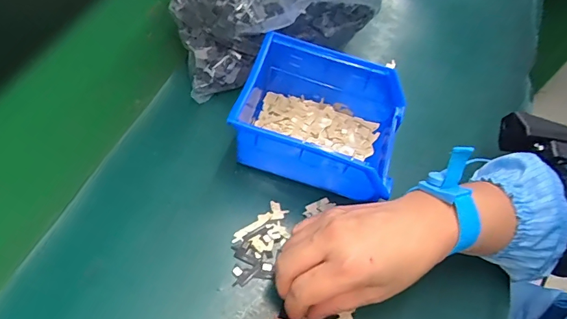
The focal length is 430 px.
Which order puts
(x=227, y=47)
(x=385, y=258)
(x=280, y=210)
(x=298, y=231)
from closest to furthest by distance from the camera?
1. (x=385, y=258)
2. (x=298, y=231)
3. (x=280, y=210)
4. (x=227, y=47)

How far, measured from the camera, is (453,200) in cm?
30.4

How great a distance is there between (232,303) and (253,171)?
11.5 cm

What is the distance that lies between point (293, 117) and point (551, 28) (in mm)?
953

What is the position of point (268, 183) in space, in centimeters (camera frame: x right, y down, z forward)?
(-1.3, 2.1, 38.2)

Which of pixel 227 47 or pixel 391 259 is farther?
pixel 227 47

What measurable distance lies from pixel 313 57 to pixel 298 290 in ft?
0.666

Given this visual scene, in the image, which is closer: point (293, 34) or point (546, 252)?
point (546, 252)

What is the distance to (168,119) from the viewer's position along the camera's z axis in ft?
1.311

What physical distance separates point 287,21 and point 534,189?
0.233m

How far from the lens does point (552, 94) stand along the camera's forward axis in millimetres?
1489

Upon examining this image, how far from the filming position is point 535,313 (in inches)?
17.88

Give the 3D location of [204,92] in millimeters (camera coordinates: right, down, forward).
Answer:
(-76, -64, 413)

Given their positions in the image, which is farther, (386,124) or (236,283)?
(386,124)

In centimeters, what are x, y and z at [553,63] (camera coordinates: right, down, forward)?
(78.9, -28.0, 126.4)

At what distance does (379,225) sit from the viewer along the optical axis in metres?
0.291

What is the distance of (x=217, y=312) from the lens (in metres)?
0.320

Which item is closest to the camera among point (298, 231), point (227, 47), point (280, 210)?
point (298, 231)

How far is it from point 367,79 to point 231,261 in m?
0.195

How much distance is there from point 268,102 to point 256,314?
0.650ft

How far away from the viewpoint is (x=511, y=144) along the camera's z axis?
0.378 meters

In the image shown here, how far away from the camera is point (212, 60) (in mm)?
409

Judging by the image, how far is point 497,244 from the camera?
327mm
